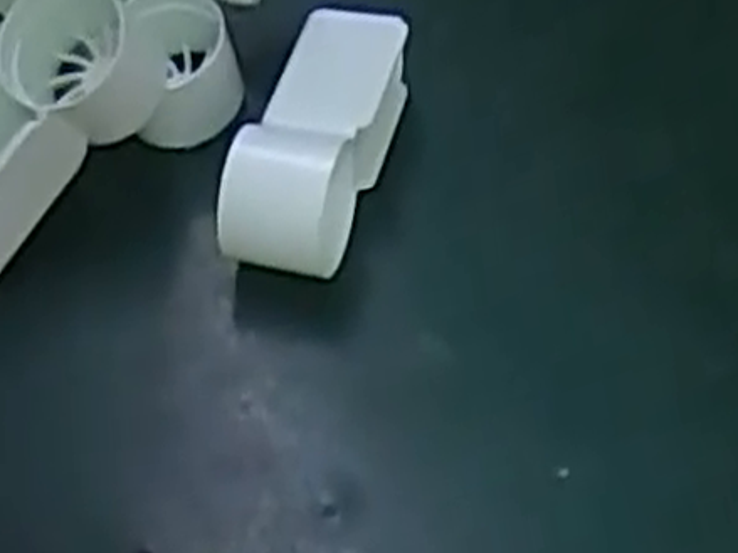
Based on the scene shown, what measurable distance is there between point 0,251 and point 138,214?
4.4cm

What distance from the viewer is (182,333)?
0.386m

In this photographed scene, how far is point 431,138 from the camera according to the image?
42.9 cm

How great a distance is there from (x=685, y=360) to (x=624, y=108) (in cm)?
7.8

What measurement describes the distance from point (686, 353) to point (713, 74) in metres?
0.091

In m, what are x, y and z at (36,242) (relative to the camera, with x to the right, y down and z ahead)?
(-0.101, -0.010, 0.397)

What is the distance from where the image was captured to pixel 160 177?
41.1 cm

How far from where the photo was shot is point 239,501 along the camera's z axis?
352 millimetres

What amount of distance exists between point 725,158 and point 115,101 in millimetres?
180

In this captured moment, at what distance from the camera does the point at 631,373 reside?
37.0 cm

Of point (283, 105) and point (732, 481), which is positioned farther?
point (283, 105)

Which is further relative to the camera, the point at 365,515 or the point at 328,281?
the point at 328,281

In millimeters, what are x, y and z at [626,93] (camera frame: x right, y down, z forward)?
(76, -54, 401)

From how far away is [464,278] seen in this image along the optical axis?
39.1 cm

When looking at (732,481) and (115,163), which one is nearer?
(732,481)

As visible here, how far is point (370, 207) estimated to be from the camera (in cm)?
41.6

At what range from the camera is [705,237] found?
389 millimetres

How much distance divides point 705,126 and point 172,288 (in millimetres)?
166

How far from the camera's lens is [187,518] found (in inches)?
13.73

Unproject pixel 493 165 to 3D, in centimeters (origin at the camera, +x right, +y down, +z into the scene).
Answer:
(3.7, -3.3, 40.6)

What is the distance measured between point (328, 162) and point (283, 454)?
8.1 centimetres
